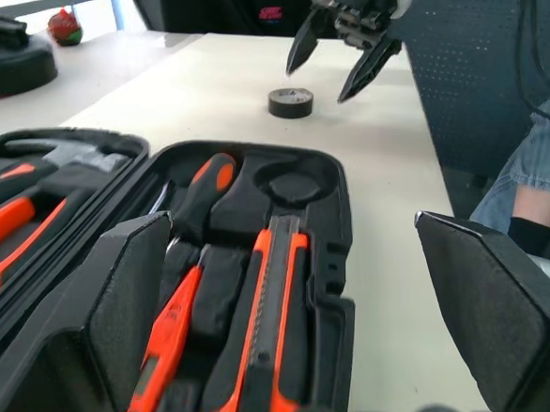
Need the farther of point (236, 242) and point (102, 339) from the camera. point (236, 242)
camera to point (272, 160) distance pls roughly 11.1 inches
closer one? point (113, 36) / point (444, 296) point (444, 296)
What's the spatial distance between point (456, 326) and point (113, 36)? roughly 34.7 inches
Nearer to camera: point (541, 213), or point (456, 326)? point (456, 326)
